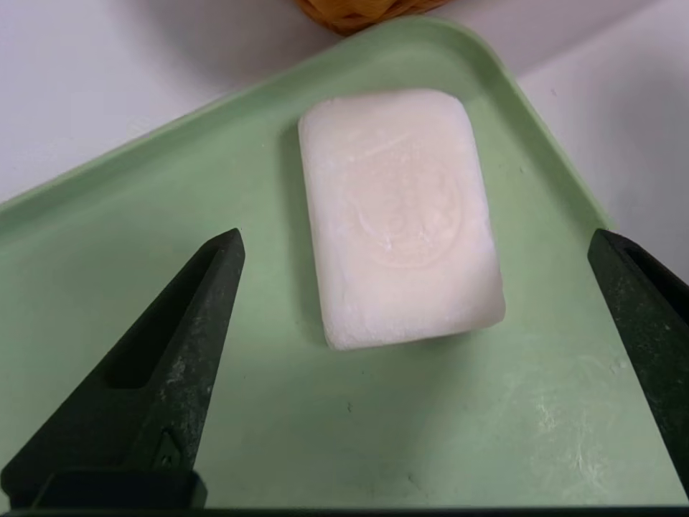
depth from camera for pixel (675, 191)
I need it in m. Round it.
0.18 m or so.
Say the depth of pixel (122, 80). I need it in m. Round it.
0.19 m or so.
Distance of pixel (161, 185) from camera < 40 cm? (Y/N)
Y
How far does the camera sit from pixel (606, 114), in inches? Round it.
Roughly 7 in from the viewpoint.
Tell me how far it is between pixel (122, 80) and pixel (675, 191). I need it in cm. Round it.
Somewhere around 23 cm.
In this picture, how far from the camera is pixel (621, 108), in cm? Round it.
It's about 19 cm away.
